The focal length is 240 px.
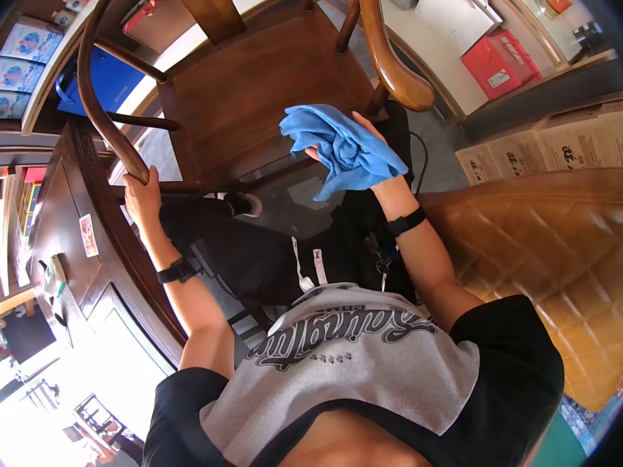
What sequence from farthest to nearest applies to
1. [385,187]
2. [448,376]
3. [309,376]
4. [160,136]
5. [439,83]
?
1. [160,136]
2. [439,83]
3. [385,187]
4. [309,376]
5. [448,376]

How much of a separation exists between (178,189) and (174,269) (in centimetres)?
34.2

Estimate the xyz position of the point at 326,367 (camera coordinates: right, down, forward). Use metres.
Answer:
(0.015, 0.125, 0.198)

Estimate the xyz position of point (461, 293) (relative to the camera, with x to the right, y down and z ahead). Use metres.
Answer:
(0.197, 0.077, 0.261)

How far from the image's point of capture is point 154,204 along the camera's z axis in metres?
0.334

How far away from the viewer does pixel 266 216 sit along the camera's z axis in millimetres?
1018

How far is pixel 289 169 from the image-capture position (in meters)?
0.951

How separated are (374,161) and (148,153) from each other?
3.824 feet

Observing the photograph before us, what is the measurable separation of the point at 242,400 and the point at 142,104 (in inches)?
44.11

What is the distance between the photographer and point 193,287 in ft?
1.097

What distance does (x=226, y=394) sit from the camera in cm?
17.5

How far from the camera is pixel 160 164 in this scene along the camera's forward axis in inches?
39.40

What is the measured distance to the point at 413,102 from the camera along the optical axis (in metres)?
0.324

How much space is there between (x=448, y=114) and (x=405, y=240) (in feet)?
2.588

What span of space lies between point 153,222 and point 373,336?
1.162ft

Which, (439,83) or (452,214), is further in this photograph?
(439,83)

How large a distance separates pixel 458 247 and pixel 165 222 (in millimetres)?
733

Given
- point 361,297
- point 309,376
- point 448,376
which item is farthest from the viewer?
point 361,297

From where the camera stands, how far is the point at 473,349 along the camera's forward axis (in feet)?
0.487

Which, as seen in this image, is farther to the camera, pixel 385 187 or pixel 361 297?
pixel 385 187

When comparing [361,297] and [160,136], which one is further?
[160,136]

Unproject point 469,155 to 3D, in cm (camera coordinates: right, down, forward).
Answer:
(68.6, -33.1, 82.5)

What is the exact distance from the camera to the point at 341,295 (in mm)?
326
